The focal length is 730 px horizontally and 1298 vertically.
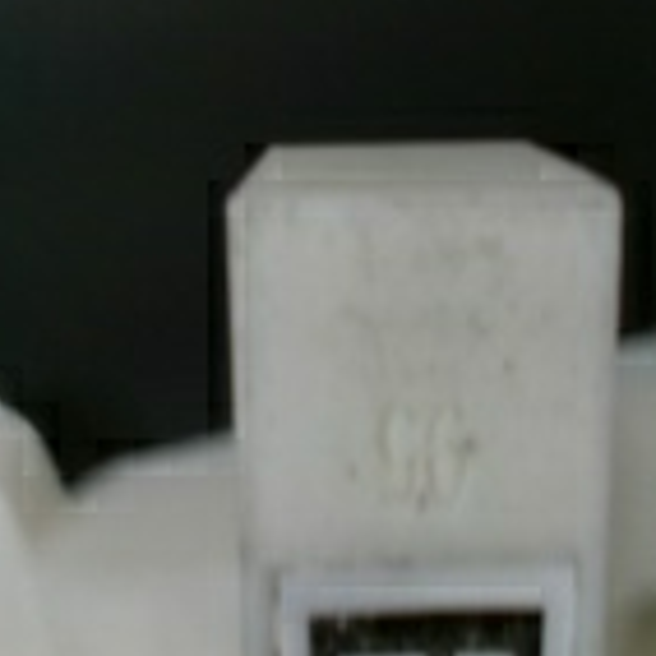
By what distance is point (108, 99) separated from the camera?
134mm

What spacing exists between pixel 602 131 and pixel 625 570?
44 mm

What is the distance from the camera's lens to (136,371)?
14.4 cm

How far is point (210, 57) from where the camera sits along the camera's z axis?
12.7 centimetres

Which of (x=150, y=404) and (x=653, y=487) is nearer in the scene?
(x=653, y=487)

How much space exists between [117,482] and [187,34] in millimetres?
52

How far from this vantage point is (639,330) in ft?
0.39

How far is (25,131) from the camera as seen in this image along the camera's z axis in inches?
5.51

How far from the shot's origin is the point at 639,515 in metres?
0.12

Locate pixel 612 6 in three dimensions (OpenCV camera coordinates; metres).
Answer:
(0.043, -0.028, 0.111)

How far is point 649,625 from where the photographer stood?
12.7 centimetres

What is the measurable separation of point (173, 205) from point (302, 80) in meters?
0.03

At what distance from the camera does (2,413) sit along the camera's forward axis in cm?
15.3

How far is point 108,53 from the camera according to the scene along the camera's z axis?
132 mm

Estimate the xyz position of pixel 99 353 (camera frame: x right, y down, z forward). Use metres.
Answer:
(-0.045, 0.003, 0.146)

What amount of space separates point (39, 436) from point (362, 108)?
0.257 ft

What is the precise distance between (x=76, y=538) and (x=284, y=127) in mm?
65

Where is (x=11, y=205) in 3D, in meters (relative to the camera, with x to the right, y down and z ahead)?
(-0.060, -0.013, 0.144)

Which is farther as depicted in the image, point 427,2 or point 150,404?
point 150,404

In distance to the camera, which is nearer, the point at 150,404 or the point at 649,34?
the point at 649,34

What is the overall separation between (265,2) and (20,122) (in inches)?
1.98
